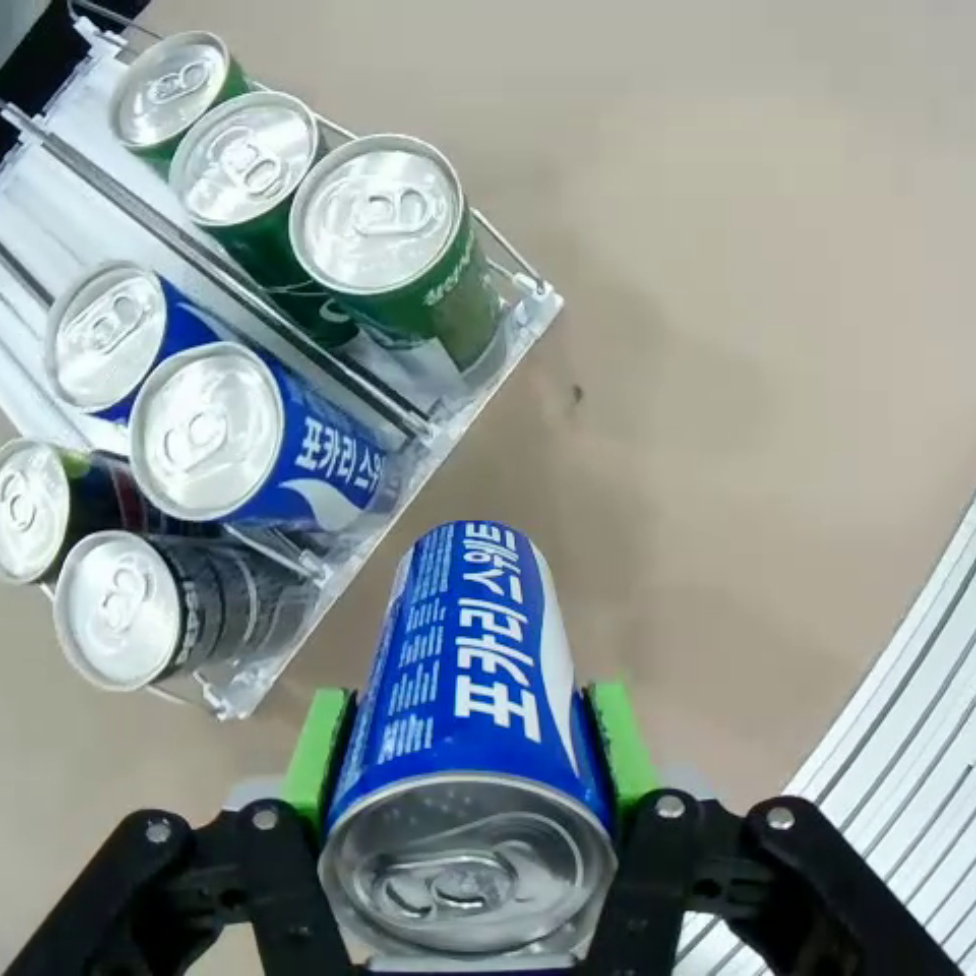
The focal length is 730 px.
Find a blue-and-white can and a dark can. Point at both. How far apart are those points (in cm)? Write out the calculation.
Blue-and-white can: at (472, 808), depth ≈ 10.3 cm
Dark can: at (43, 497), depth ≈ 23.0 cm
Difference across the image ≈ 15.9 cm
Depth difference = 23.0 - 10.3 = 12.7 cm
Total distance = √(difference across the image² + depth difference²) = √(15.9² + 12.7²) = 20.3 cm
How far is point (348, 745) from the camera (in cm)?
13.1
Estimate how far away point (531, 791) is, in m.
0.102
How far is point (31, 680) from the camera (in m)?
0.362
